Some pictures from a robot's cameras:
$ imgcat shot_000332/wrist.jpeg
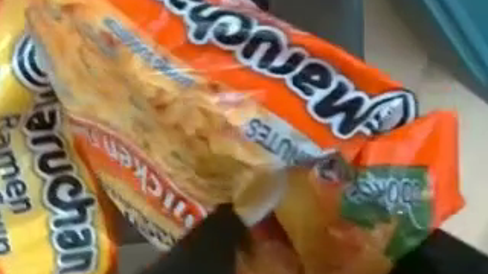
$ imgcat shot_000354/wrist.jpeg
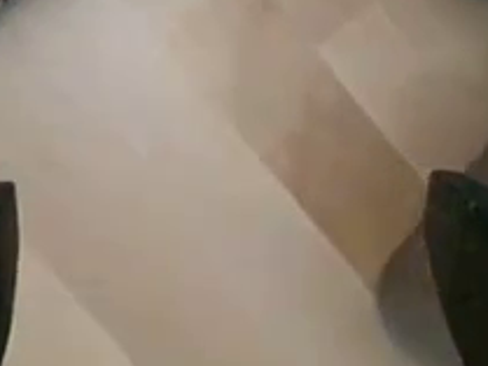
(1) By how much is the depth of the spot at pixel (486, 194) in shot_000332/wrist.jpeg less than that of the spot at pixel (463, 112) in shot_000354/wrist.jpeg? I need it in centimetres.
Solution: 10.3
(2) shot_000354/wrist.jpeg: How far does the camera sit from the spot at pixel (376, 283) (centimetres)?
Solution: 33.0
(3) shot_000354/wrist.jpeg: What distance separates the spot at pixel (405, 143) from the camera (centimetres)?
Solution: 33.1
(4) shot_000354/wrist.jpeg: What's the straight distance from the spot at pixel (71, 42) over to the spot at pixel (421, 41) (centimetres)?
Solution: 14.9
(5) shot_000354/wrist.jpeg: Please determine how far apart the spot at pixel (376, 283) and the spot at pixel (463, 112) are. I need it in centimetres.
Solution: 8.2
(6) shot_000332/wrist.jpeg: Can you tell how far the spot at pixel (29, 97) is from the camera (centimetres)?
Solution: 14.3
